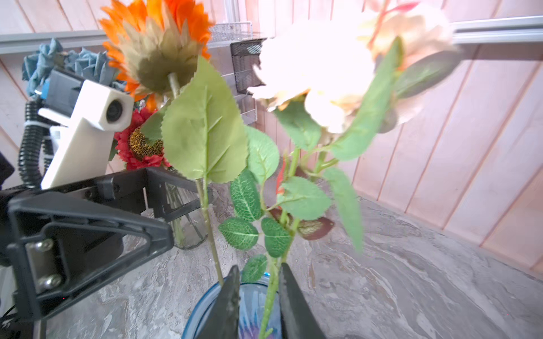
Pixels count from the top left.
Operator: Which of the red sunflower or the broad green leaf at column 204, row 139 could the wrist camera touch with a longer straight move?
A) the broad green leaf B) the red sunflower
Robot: B)
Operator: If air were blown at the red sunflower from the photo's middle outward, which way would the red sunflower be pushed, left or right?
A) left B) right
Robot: A)
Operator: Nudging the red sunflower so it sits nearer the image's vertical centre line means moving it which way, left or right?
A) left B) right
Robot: B)
